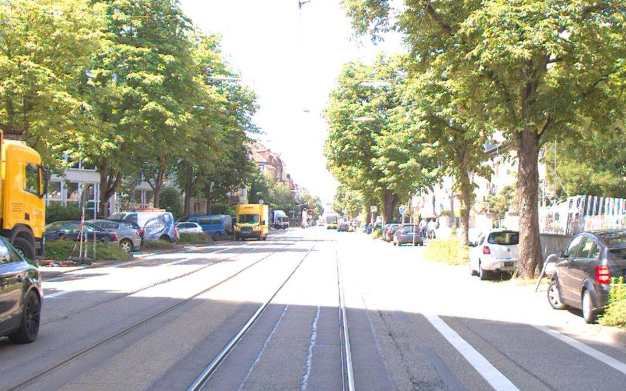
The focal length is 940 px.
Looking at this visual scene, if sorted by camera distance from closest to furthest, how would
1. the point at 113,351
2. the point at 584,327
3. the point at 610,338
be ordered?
the point at 113,351 < the point at 610,338 < the point at 584,327

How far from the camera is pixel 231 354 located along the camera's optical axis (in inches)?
453

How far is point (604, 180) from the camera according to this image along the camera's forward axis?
5555 cm

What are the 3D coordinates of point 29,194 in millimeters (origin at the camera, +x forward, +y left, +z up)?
(26890, 7966, 14)

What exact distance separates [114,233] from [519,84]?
2088 cm

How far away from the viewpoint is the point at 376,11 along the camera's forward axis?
24977 millimetres

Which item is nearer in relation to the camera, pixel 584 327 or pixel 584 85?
pixel 584 327

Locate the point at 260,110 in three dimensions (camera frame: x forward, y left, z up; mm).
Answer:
(75362, 4183, 6457)

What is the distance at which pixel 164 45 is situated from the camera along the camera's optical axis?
48583mm

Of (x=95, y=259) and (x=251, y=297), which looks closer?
(x=251, y=297)

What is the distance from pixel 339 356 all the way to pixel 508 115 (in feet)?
46.1

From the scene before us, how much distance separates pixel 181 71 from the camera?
46.0 metres

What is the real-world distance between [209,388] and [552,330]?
786 centimetres

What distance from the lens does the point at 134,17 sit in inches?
1807

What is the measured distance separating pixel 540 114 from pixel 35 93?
18134 mm

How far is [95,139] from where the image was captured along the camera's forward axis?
3725 centimetres

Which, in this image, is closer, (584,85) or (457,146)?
(584,85)

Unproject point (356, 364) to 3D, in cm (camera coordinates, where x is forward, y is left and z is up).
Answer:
(1040, -49, -179)

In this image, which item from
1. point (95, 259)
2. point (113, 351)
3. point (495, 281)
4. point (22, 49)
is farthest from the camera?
point (95, 259)

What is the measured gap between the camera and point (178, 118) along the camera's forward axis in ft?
146

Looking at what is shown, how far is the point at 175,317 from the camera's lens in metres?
15.3

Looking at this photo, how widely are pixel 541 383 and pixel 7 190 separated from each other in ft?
64.8

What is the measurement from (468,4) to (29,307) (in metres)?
13.3
